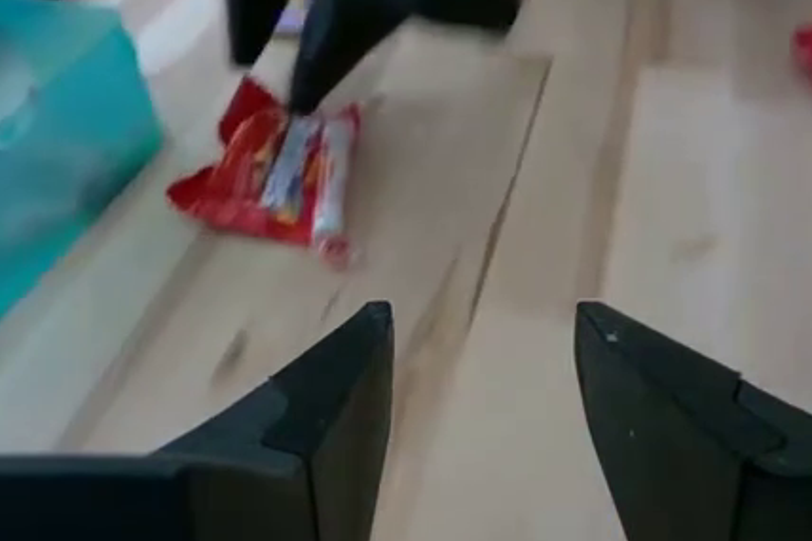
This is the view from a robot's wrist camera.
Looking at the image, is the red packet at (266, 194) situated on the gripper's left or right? left
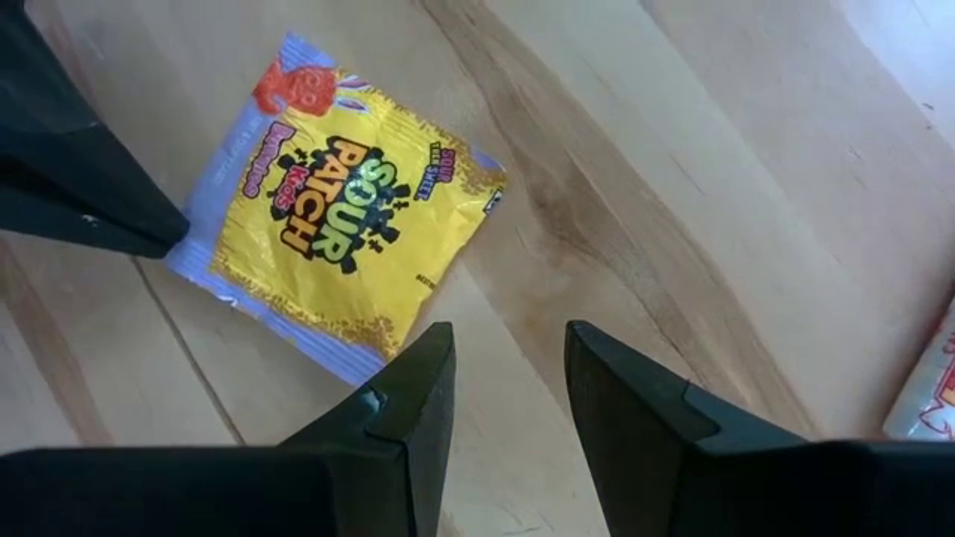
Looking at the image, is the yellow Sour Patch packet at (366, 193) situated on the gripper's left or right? left
